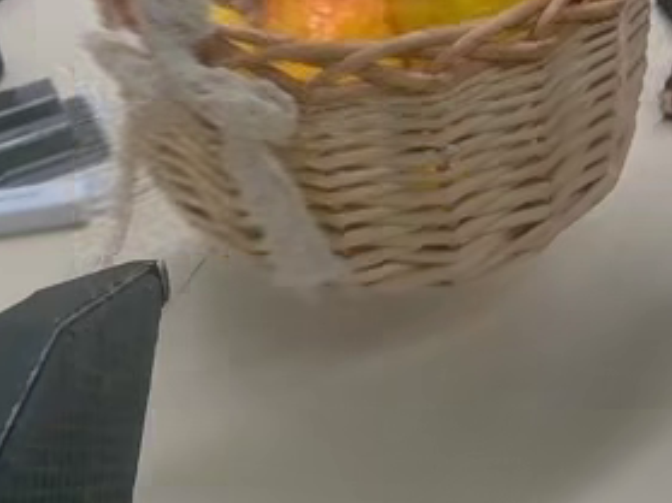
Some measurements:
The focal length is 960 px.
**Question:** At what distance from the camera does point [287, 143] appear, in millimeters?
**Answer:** 263 millimeters

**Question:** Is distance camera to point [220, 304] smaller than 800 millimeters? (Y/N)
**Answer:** Y

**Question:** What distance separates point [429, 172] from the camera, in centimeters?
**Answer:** 27.5 centimeters

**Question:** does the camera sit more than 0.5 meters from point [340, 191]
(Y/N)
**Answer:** N

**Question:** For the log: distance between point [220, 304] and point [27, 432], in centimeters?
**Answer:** 34.6 centimeters

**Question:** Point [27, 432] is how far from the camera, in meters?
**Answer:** 0.069 meters

